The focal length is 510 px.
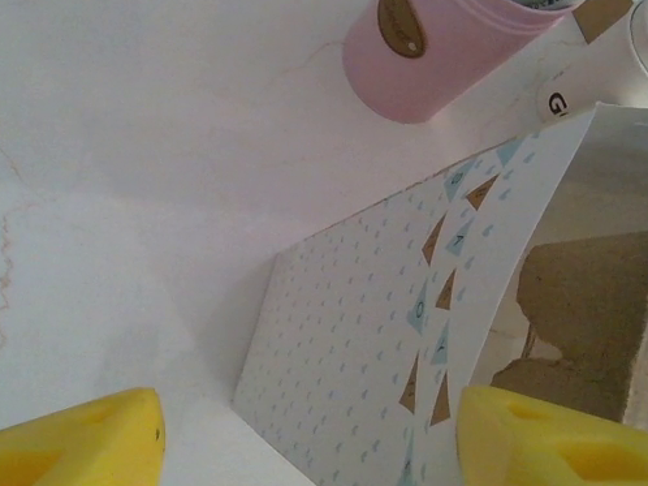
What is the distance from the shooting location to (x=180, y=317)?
33.7 cm

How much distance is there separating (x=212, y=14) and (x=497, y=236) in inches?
13.42

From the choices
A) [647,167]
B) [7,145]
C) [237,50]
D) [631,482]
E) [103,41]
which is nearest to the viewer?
[631,482]

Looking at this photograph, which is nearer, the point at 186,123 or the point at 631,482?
the point at 631,482

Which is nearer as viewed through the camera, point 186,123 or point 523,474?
point 523,474

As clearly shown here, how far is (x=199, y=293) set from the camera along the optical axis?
34.4 cm

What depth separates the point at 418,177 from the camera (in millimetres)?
422

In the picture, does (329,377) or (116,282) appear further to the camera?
(116,282)

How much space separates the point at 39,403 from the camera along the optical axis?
11.81 inches

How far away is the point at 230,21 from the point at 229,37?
0.046 feet

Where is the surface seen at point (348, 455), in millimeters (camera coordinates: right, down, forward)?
(7, 61, 150)

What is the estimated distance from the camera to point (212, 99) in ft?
1.220

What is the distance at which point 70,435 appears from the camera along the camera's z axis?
0.072 meters

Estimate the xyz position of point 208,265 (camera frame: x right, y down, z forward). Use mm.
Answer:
(-79, 15, 349)

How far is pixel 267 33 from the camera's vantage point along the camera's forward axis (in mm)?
398

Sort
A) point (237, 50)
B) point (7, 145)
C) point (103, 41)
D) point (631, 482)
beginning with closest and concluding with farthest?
point (631, 482)
point (7, 145)
point (103, 41)
point (237, 50)

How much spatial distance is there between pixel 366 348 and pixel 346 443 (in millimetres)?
29

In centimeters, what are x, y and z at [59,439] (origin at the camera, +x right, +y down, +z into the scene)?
(-3.8, 2.8, 7.1)

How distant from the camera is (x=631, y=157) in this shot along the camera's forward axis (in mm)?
150

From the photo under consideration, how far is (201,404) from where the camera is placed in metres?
0.332

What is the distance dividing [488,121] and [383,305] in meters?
0.345

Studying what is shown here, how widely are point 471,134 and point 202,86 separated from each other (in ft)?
0.765

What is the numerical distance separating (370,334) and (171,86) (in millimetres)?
274
